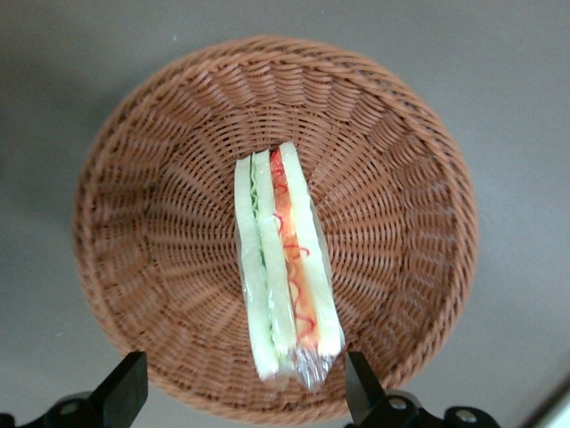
is there a round wicker basket here
Answer: Yes
Point to a sandwich, then give the depth in millimeters.
Answer: column 283, row 263, 205 mm
